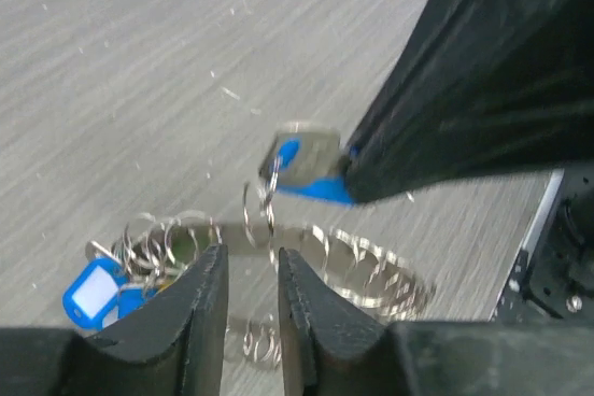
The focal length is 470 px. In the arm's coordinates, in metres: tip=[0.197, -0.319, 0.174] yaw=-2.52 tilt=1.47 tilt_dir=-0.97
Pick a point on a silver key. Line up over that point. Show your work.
Silver key: at (311, 166)
Where the gripper would land: (197, 373)
Gap right in the image ≈ 0.013 m
Gap up in the image ≈ 0.018 m
Image right, in the arm's axes = (cos(yaw), sin(yaw)) = (cos(-2.52), sin(-2.52)) = (-0.813, -0.582)
Image up, in the arm's axes = (-sin(yaw), cos(yaw)) = (0.582, -0.813)
Move = gap right * image right + gap up * image up = 0.013 * (-0.813, -0.582) + 0.018 * (0.582, -0.813) = (0.000, -0.022) m
Target = tip + move = (0.197, -0.319) + (0.000, -0.022) = (0.197, -0.341) m
Distance to move = sqrt(0.000^2 + (-0.022)^2) = 0.022 m
Lined up to begin with (within 0.02 m)? 0.022 >= 0.02, so no
